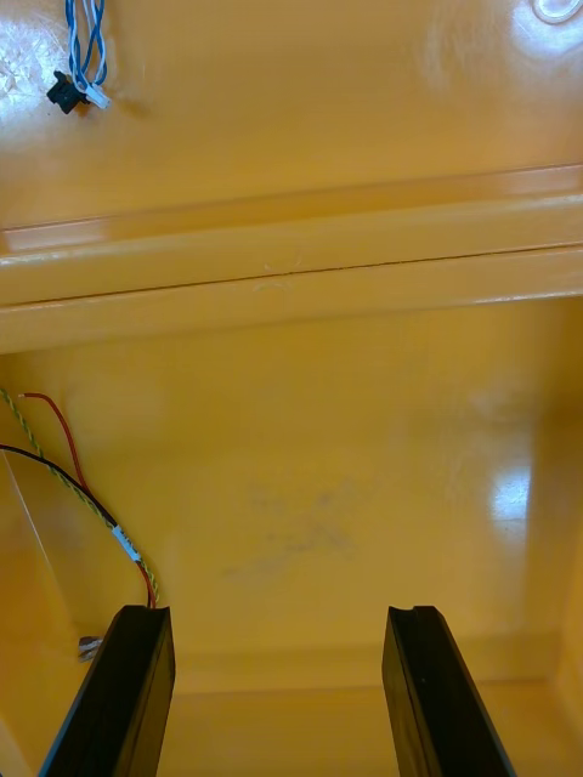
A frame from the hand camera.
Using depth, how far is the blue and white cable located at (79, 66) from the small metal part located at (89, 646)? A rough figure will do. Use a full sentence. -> The distance of the blue and white cable located at (79, 66) from the small metal part located at (89, 646) is about 12 in.
